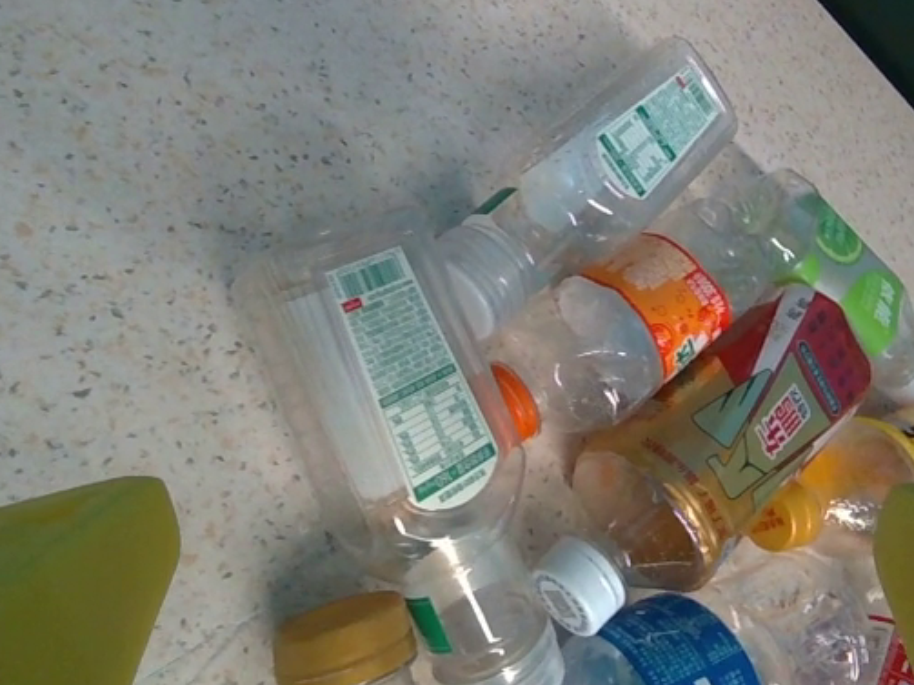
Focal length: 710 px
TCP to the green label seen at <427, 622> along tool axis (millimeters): 72
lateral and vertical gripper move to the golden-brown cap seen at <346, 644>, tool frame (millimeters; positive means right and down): (-49, 110)
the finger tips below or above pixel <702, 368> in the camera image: below
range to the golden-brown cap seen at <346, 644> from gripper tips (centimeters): 13.3
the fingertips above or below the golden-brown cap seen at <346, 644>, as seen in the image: above
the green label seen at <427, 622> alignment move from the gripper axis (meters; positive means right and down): (-0.029, 0.123)
